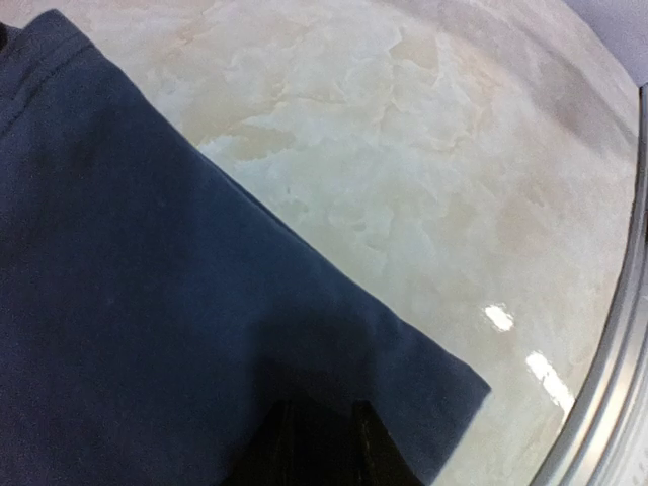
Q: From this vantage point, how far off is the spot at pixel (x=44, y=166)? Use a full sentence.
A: By my estimate, the spot at pixel (x=44, y=166) is 4 inches from the camera.
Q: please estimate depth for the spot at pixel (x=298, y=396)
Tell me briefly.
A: The depth of the spot at pixel (x=298, y=396) is 4 inches.
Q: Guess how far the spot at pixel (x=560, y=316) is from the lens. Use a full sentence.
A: The spot at pixel (x=560, y=316) has a depth from the camera of 6 inches.
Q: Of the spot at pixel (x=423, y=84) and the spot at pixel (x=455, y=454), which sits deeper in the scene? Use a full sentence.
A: Of the spot at pixel (x=423, y=84) and the spot at pixel (x=455, y=454), the one farther from the camera is the spot at pixel (x=423, y=84).
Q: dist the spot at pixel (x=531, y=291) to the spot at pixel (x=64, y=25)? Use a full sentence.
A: The direct distance between the spot at pixel (x=531, y=291) and the spot at pixel (x=64, y=25) works out to 11 inches.
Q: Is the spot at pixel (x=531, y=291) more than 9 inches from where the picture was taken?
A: no
